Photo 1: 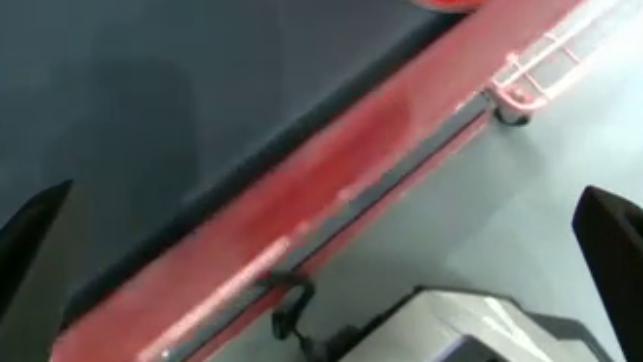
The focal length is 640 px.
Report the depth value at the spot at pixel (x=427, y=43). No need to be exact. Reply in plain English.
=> The photo places the spot at pixel (x=427, y=43) at a depth of 245 mm.
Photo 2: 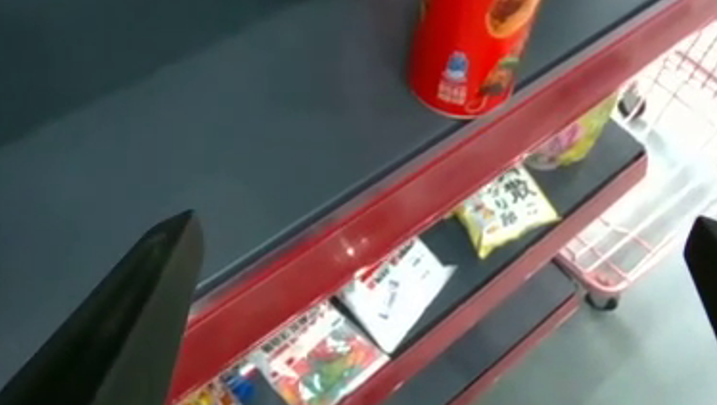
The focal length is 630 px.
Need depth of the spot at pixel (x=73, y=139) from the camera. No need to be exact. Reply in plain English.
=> The spot at pixel (x=73, y=139) appears at a camera distance of 359 mm.
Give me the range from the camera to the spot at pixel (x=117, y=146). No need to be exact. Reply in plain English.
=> From the viewpoint of this photo, the spot at pixel (x=117, y=146) is 357 mm away.
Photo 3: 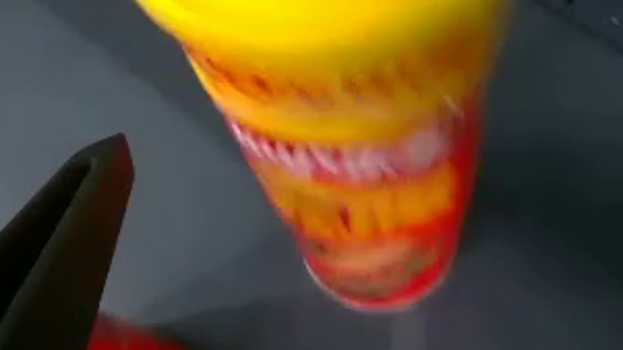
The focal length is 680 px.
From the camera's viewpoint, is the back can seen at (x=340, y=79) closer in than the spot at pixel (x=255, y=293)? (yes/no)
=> yes
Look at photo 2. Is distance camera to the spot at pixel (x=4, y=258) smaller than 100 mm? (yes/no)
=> no
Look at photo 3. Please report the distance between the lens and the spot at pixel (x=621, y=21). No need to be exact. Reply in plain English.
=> The scene depth at the spot at pixel (x=621, y=21) is 304 mm.
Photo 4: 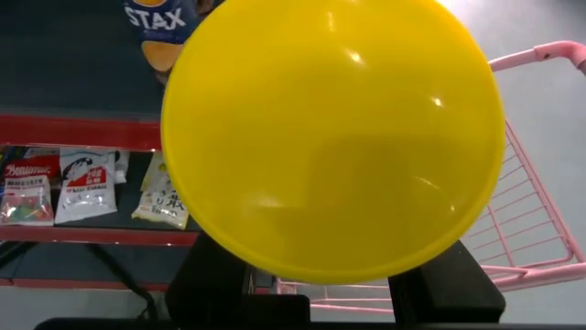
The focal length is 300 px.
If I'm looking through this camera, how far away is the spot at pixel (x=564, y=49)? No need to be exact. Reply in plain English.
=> The spot at pixel (x=564, y=49) appears at a camera distance of 596 mm.
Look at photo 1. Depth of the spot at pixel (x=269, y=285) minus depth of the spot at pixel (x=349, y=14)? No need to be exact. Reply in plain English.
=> From the camera, the spot at pixel (x=269, y=285) is more distant than the spot at pixel (x=349, y=14) by 820 mm.
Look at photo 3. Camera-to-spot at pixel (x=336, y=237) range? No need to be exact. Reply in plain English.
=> The photo places the spot at pixel (x=336, y=237) at a depth of 188 mm.
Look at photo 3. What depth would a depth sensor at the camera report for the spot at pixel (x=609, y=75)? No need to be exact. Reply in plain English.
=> The spot at pixel (x=609, y=75) appears at a camera distance of 315 mm.
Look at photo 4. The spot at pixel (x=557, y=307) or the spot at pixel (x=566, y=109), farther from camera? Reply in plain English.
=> Depth comparison of the spot at pixel (x=557, y=307) and the spot at pixel (x=566, y=109): the farther is the spot at pixel (x=566, y=109).
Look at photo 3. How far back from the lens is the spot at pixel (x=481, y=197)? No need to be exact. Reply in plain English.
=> In camera coordinates, the spot at pixel (x=481, y=197) has a depth of 299 mm.
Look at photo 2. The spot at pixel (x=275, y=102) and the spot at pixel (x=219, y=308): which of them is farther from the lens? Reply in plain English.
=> Between the spot at pixel (x=275, y=102) and the spot at pixel (x=219, y=308), the greater distance from the camera belongs to the spot at pixel (x=275, y=102).
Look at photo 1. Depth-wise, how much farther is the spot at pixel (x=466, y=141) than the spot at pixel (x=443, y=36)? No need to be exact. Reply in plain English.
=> Taking the spot at pixel (x=443, y=36) as the reference, the spot at pixel (x=466, y=141) is farther away by 999 mm.
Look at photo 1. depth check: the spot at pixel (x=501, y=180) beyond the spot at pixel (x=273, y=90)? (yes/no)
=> yes
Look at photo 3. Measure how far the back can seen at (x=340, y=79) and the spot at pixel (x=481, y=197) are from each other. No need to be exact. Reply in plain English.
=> The distance separating the back can seen at (x=340, y=79) and the spot at pixel (x=481, y=197) is roughly 209 mm.
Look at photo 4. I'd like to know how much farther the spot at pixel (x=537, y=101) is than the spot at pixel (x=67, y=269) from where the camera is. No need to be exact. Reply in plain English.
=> Behind the spot at pixel (x=67, y=269), at a greater camera distance, sits the spot at pixel (x=537, y=101), by 762 mm.
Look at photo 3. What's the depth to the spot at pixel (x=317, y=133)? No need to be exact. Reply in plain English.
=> The range from the camera to the spot at pixel (x=317, y=133) is 125 mm.
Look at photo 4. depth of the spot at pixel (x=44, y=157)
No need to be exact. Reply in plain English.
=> The spot at pixel (x=44, y=157) appears at a camera distance of 761 mm.
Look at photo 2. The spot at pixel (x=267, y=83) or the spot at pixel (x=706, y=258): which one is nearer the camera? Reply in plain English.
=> Depth-wise, of the spot at pixel (x=267, y=83) and the spot at pixel (x=706, y=258), the nearer is the spot at pixel (x=706, y=258).
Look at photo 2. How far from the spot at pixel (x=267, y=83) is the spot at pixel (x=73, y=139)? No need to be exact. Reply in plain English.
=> The distance from the spot at pixel (x=73, y=139) to the spot at pixel (x=267, y=83) is 112 mm.
